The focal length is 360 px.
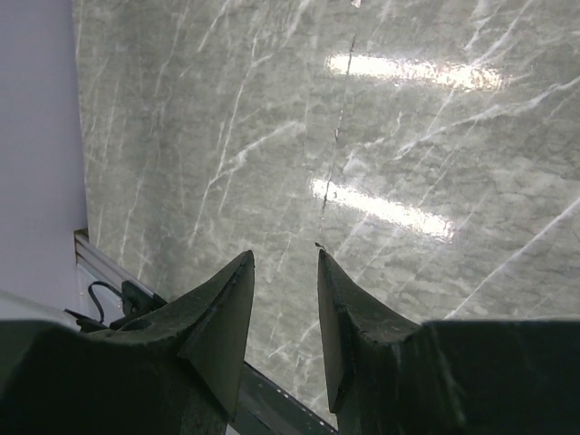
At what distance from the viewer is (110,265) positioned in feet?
2.120

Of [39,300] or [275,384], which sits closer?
[275,384]

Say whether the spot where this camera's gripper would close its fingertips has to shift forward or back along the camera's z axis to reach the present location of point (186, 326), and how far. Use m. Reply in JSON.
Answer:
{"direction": "back", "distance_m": 0.076}

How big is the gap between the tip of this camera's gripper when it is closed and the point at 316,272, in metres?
0.216

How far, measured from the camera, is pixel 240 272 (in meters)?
0.119

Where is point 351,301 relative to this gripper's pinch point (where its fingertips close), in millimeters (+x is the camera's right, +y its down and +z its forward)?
(19, 4, -58)

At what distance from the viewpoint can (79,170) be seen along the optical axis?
0.682 m

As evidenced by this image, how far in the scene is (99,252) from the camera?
664 mm

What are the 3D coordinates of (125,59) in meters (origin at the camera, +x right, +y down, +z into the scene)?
(-0.237, -0.216, 0.488)

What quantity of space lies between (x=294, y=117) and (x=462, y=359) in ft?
1.064

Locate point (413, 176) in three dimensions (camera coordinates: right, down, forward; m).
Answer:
(0.092, -0.031, 0.281)

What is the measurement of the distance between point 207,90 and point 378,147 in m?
0.217

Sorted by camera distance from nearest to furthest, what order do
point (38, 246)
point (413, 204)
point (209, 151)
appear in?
point (413, 204) < point (209, 151) < point (38, 246)

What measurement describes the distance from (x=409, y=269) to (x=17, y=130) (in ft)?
2.149

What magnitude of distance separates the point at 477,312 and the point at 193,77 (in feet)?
1.233

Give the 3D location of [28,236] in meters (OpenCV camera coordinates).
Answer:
(-0.500, 0.038, 0.656)

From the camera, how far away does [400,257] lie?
30.2cm

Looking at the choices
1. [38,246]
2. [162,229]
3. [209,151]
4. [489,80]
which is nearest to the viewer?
[489,80]

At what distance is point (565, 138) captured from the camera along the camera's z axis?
0.218 meters

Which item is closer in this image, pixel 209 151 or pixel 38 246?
pixel 209 151

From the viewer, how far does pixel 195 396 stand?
0.070 metres

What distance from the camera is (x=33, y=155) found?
617 millimetres

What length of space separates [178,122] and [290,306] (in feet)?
0.865

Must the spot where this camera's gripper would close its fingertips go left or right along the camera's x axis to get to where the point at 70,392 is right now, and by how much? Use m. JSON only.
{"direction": "left", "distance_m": 0.019}

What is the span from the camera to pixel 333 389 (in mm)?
89

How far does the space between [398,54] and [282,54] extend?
114 millimetres

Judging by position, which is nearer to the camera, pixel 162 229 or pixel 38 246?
pixel 162 229
